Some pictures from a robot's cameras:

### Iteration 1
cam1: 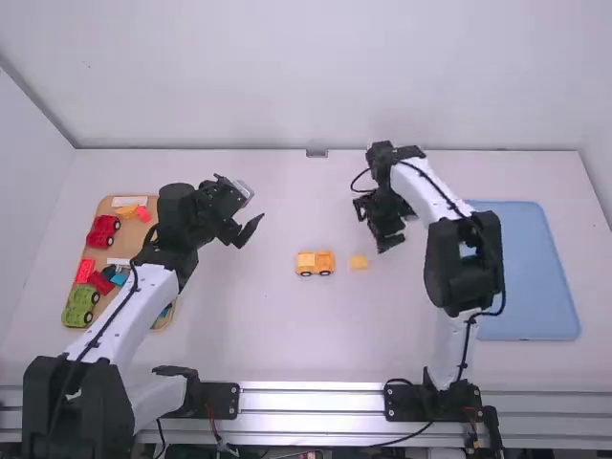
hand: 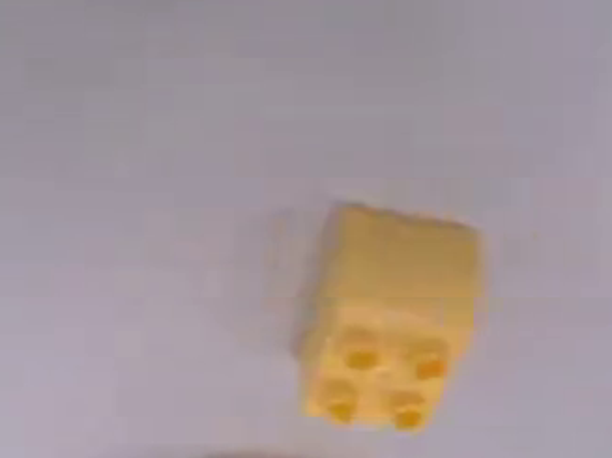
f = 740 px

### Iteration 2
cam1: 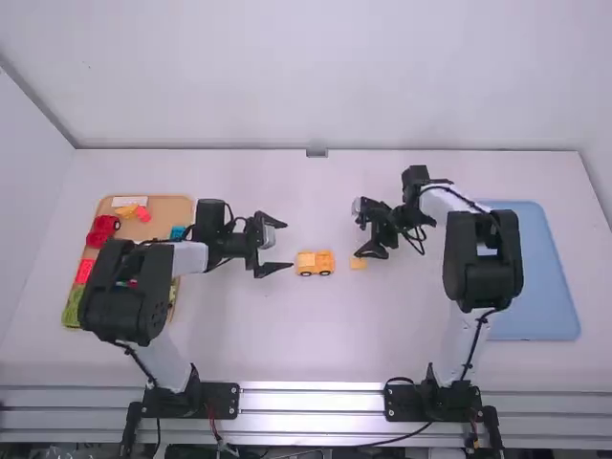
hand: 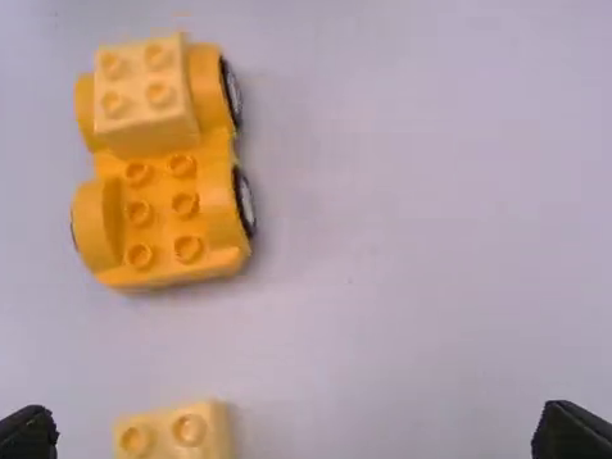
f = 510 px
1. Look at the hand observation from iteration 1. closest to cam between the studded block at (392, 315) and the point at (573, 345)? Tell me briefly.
It looks like the studded block at (392, 315) is nearer.
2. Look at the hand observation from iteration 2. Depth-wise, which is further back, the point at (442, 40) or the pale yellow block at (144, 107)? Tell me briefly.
The point at (442, 40) sits farther back.
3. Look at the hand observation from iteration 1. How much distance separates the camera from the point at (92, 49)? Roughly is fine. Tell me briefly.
Somewhere near 6in.
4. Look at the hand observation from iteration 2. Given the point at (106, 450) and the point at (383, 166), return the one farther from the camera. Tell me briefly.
That would be the point at (383, 166).
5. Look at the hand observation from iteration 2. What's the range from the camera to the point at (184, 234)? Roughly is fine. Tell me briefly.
I'd say 7in.
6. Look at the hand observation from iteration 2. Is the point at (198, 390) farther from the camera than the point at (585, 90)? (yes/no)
No.
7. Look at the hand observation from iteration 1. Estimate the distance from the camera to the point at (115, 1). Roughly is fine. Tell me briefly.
Looks like 5in.
